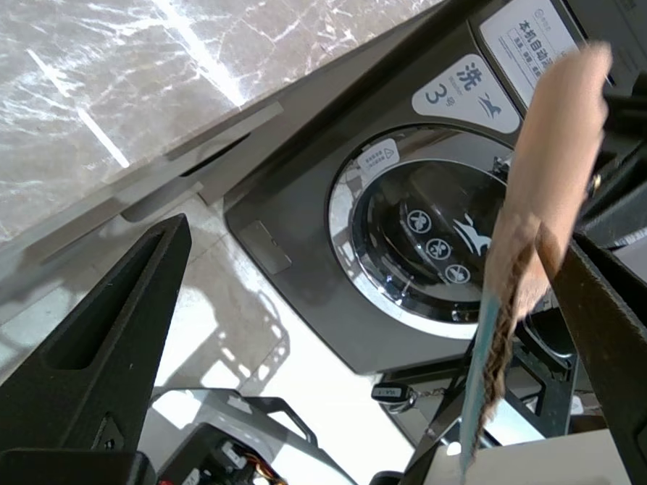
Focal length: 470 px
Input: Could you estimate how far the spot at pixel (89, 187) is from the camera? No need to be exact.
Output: 0.30 meters
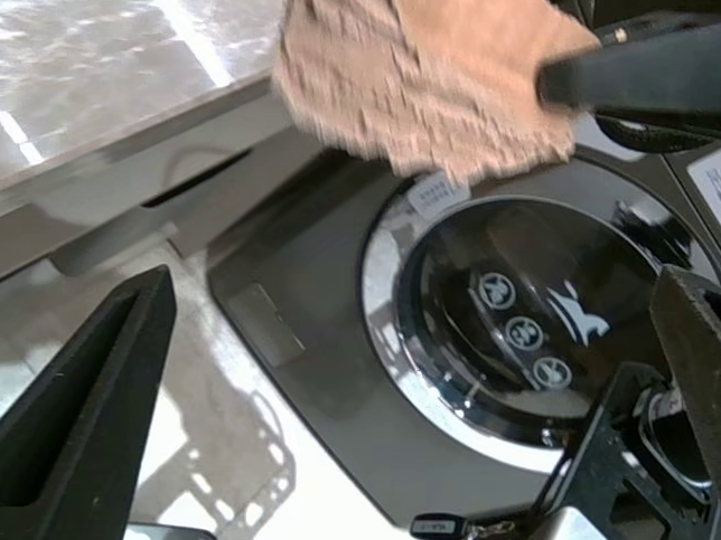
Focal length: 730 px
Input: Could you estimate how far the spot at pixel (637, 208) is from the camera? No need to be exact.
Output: 0.88 meters
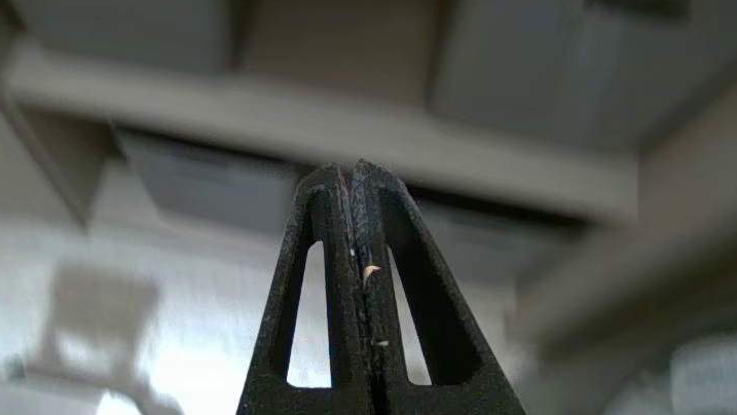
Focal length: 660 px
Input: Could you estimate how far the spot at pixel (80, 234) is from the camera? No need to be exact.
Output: 1.12 meters
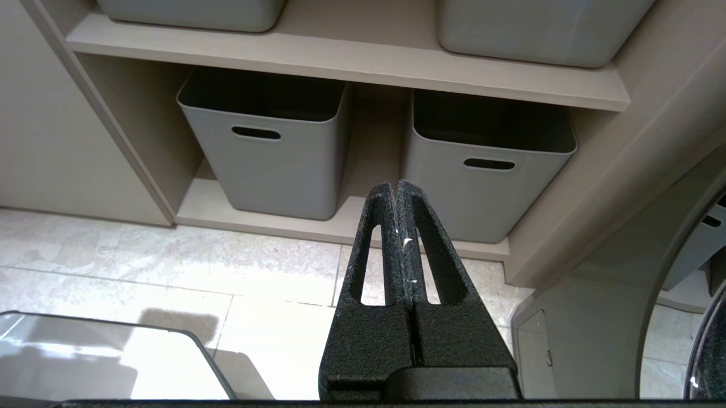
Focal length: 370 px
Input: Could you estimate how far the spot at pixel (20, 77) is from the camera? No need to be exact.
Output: 0.51 meters
